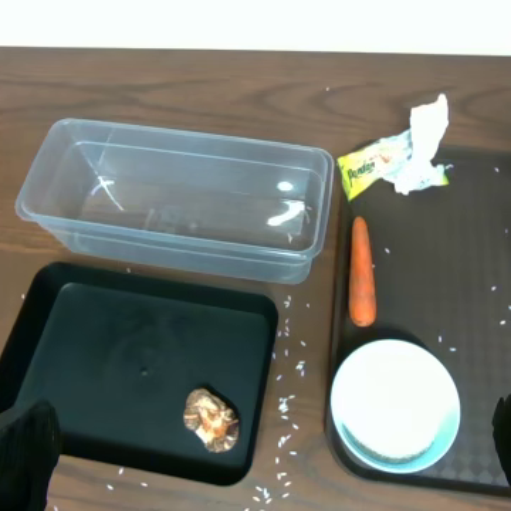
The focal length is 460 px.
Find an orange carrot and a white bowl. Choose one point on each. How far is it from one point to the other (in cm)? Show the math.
Orange carrot: at (362, 284), depth ≈ 50.1 cm
White bowl: at (393, 402), depth ≈ 45.7 cm
Gap in the image plane ≈ 11.7 cm
Depth gap = 50.1 − 45.7 = 4.4 cm
Distance = √(gap in the image plane² + depth gap²) = √(11.7² + 4.4²) = 12.5 cm
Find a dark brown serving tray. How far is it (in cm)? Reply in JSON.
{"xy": [476, 260], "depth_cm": 54.0}
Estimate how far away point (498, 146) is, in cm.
61.5
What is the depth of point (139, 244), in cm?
48.3
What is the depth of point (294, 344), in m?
0.502
